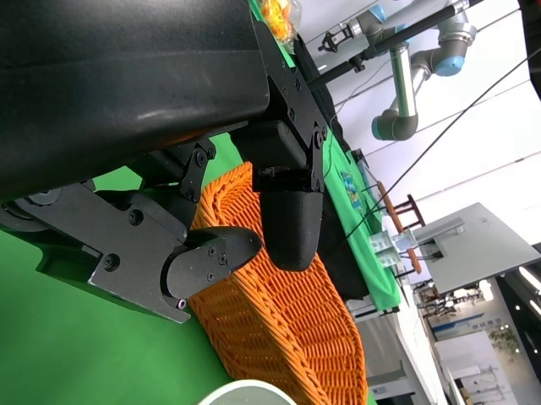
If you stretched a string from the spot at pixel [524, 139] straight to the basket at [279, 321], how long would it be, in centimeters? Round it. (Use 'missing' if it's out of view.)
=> 211
